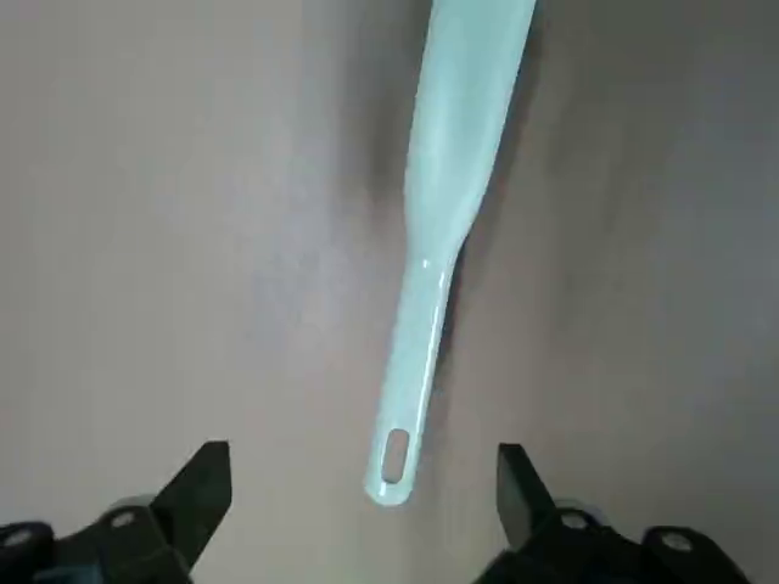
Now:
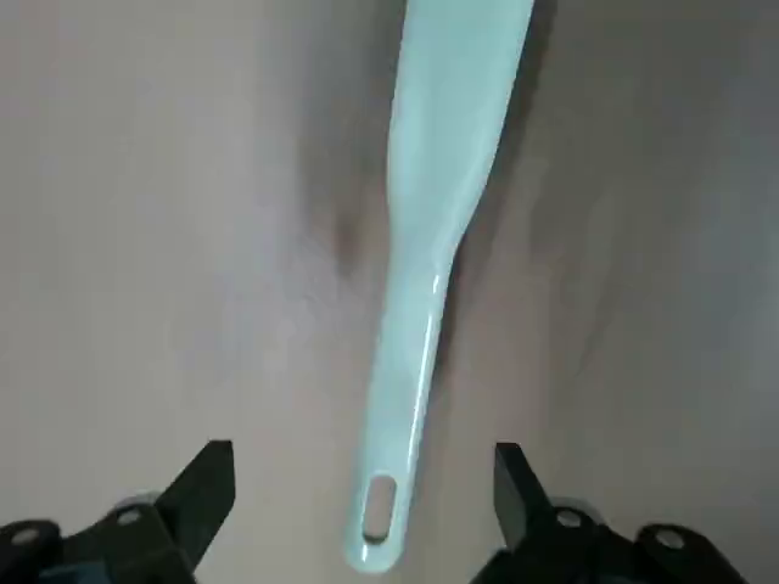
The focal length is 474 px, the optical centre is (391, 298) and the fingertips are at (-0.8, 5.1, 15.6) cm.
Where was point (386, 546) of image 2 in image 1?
[400, 485]
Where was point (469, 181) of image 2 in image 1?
[472, 193]
